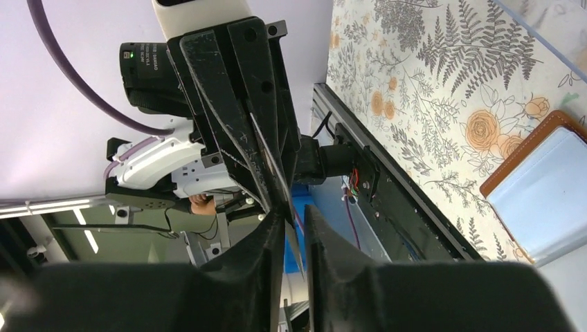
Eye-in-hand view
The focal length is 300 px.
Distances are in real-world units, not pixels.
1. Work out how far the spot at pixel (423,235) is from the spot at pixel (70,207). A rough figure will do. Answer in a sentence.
It comes to 39 inches.
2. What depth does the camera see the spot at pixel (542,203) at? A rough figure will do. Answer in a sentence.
That's 9 inches.
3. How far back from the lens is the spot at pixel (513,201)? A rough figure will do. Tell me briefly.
Close to 10 inches.
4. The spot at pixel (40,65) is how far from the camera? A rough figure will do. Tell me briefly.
26 inches or so.
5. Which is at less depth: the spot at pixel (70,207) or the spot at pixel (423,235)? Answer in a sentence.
That's the spot at pixel (423,235).
